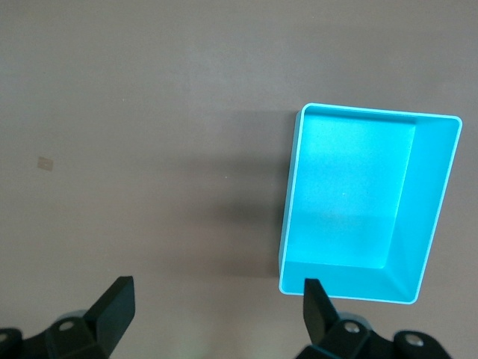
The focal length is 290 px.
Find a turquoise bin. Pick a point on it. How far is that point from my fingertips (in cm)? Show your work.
Where the fingertips would meet: pixel (221, 286), depth ≈ 16.4 cm
Turquoise bin: pixel (369, 173), depth ≈ 54.6 cm
Ahead = object depth − fingertip depth = 54.6 − 16.4 = 38.2 cm
Right of the fingertips ≈ 25.4 cm
Down from the fingertips ≈ -7.3 cm
Total distance = √(ahead² + right² + down²) = √(38.2² + 25.4² + (-7.3)²) = 46.5 cm
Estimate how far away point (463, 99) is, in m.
0.512
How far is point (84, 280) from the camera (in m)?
0.612
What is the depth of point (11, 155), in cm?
55.3
